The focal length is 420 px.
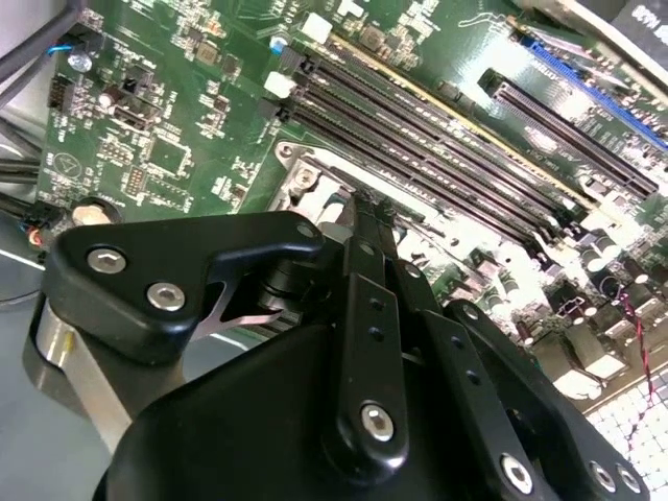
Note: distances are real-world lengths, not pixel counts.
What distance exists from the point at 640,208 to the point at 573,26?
13.1 cm

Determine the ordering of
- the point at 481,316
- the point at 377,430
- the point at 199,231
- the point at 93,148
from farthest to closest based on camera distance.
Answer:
the point at 93,148, the point at 481,316, the point at 199,231, the point at 377,430

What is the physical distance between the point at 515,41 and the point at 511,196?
0.067 m

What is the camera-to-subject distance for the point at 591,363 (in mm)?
218

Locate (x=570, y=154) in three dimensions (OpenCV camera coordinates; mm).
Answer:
(104, -41, 179)

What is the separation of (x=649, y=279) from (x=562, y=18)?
170 mm

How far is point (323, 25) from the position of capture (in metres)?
0.135

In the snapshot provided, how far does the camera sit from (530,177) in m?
0.184

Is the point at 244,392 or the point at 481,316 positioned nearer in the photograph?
the point at 244,392

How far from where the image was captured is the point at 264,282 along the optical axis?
0.107m

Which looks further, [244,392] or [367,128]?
[367,128]

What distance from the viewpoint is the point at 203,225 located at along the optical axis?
94mm

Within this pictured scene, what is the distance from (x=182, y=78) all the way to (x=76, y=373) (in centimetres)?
13.1

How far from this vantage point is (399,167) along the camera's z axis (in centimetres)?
18.0

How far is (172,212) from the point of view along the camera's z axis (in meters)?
0.203

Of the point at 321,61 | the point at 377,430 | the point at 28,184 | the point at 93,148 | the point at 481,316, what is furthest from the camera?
the point at 28,184

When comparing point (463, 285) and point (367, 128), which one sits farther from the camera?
point (463, 285)

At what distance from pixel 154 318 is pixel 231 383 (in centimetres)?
1.6

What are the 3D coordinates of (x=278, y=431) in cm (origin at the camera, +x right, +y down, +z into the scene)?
(-0.8, 2.8, 6.2)

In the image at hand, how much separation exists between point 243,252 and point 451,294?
15.2 centimetres

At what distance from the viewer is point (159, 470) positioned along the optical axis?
50mm

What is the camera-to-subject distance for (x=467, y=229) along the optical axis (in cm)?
20.3

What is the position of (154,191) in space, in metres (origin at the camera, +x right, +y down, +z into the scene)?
(-0.084, -0.027, 0.196)
